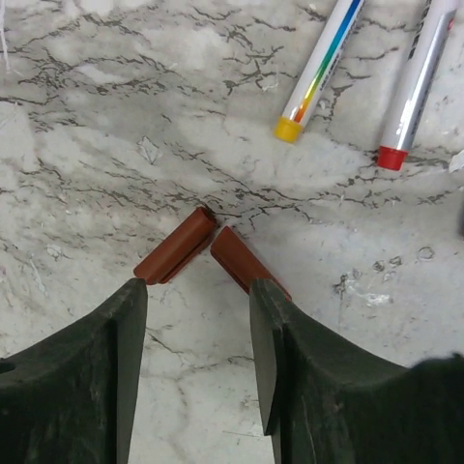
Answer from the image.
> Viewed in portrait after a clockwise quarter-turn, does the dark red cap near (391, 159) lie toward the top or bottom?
bottom
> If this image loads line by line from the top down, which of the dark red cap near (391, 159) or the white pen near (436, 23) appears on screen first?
the white pen
